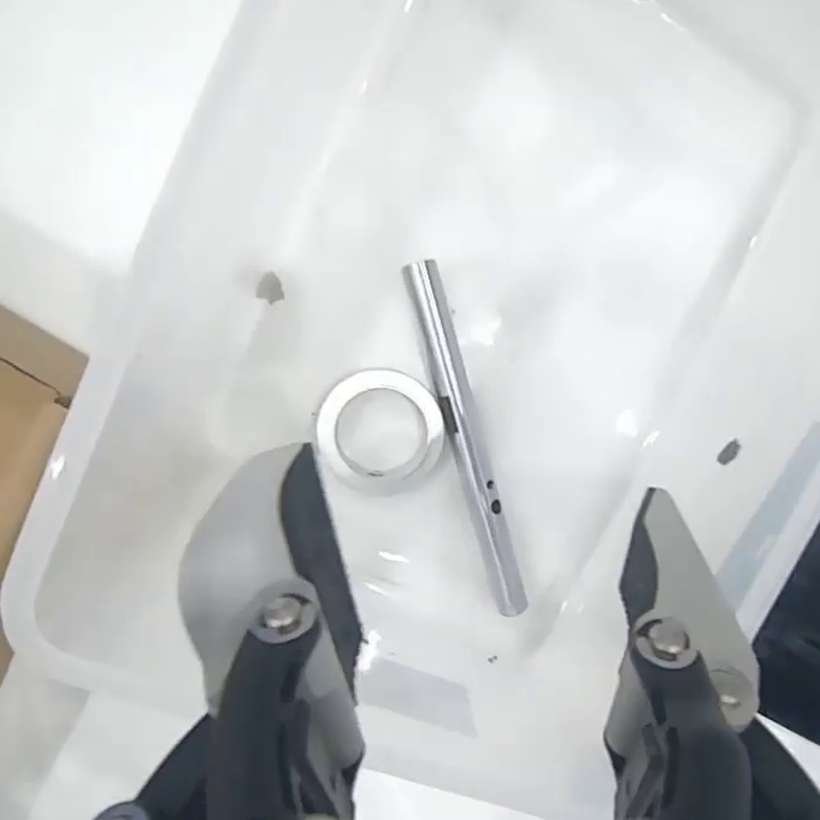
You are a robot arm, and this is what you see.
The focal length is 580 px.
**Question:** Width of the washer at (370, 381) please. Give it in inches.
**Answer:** 2.1 inches

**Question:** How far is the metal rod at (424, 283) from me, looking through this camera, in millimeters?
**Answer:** 234 millimeters

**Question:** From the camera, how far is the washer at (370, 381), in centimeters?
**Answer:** 23.8 centimeters

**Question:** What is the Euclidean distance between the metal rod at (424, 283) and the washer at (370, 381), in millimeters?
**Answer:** 45 millimeters

